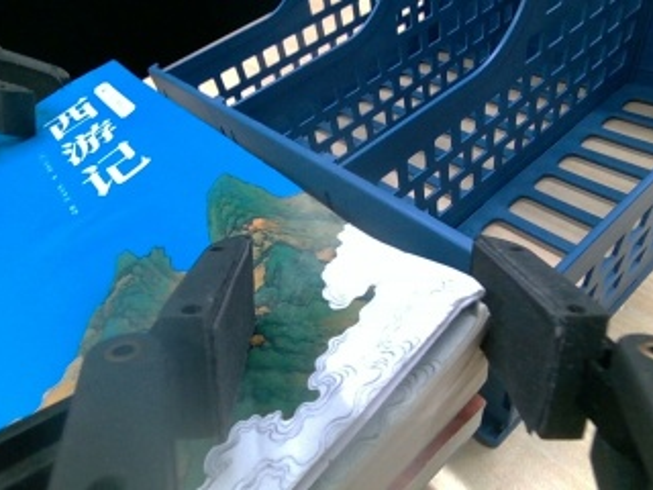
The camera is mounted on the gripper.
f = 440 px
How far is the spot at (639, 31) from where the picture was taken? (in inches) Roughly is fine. Its depth is about 11 inches.
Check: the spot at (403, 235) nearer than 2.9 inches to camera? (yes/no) No
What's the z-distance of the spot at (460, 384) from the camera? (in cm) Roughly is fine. Maybe 9 centimeters.
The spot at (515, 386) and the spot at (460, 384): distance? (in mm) ~12 millimeters
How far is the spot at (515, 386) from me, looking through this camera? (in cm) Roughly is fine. Around 8 centimeters.
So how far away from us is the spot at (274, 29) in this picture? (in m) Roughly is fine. I'd estimate 0.30 meters.
